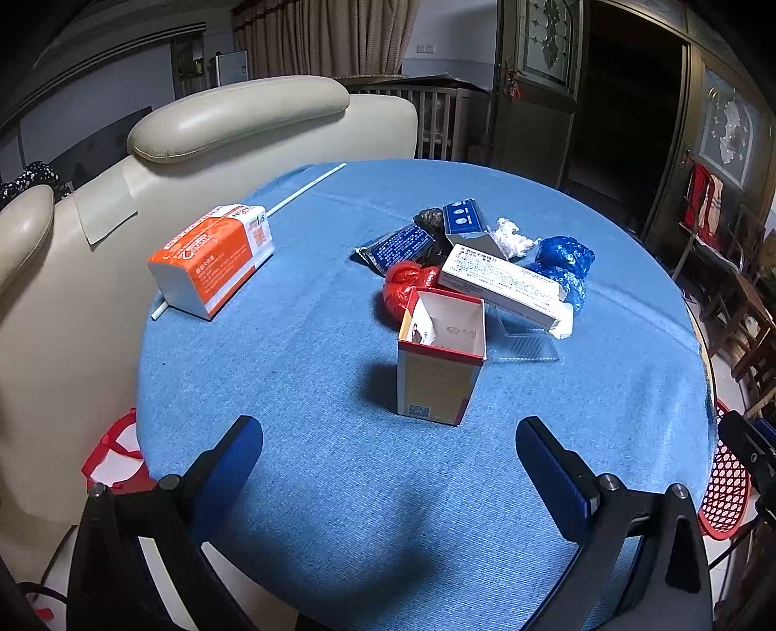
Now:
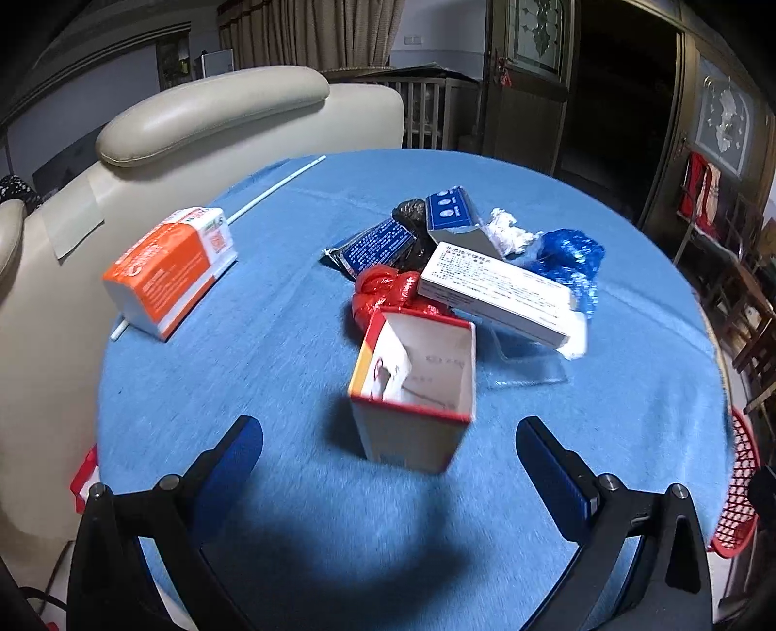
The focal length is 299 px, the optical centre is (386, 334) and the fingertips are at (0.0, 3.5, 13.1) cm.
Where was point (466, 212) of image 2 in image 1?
[477, 221]
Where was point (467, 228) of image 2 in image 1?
[477, 234]
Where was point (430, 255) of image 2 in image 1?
[448, 254]
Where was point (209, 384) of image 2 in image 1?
[256, 356]
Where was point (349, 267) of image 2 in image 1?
[377, 263]
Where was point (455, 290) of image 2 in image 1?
[468, 281]
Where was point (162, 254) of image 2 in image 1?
[213, 243]
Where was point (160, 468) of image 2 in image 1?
[208, 428]
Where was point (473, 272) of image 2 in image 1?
[482, 267]
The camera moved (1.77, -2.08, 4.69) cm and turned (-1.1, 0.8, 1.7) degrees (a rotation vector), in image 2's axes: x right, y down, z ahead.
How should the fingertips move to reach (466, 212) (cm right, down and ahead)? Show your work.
Match in image 1: (477, 221)
Lens distortion: small
Corrected for the turn = (477, 221) rotated by (1.1, -0.8, -1.7) degrees = (470, 212)
Disparity in x = 470 - 466 = 4 px, too small to triangulate
Depth by eye: about 21.5 cm
Right of the camera: about 6.3 cm
Down from the camera: about -9.5 cm
From the fingertips = (right, down, depth) - fingertips = (6.3, -9.5, 21.5) - (0.0, 3.5, 13.1) = (6.3, -13.0, 8.4) cm
Is that point where the fingertips would close? no
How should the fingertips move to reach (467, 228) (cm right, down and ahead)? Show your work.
Match in image 1: (477, 234)
Lens distortion: small
Corrected for the turn = (477, 234) rotated by (1.1, -0.8, -1.7) degrees = (470, 225)
Disparity in x = 470 - 467 = 3 px, too small to triangulate
Depth by eye: about 20.2 cm
Right of the camera: about 5.8 cm
Down from the camera: about -7.6 cm
From the fingertips = (right, down, depth) - fingertips = (5.8, -7.6, 20.2) - (0.0, 3.5, 13.1) = (5.8, -11.1, 7.1) cm
Is that point where the fingertips would close? no
